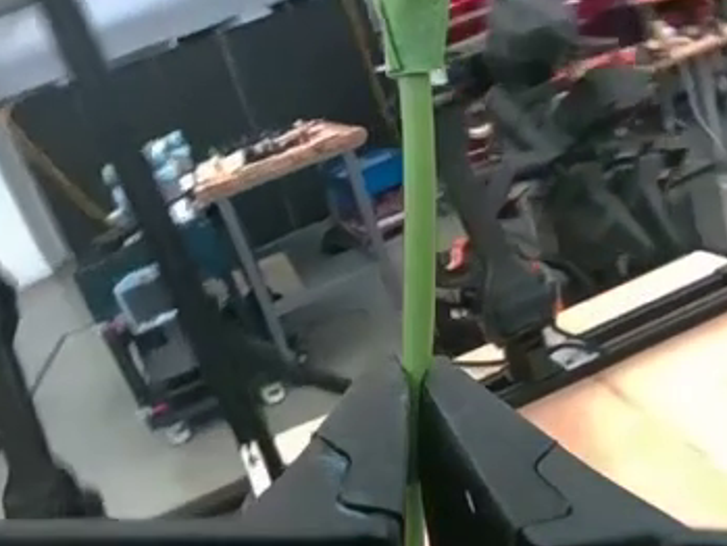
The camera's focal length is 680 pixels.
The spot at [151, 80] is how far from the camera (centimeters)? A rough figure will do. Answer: 463 centimeters.
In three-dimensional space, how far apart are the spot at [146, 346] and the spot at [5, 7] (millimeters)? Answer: 3431 millimeters.
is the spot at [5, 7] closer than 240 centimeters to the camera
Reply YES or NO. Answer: NO.
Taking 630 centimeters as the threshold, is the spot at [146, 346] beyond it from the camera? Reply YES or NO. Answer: NO.
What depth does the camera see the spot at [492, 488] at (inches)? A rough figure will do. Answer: 3 inches.
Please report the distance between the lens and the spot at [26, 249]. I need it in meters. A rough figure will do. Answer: 5.20 meters.
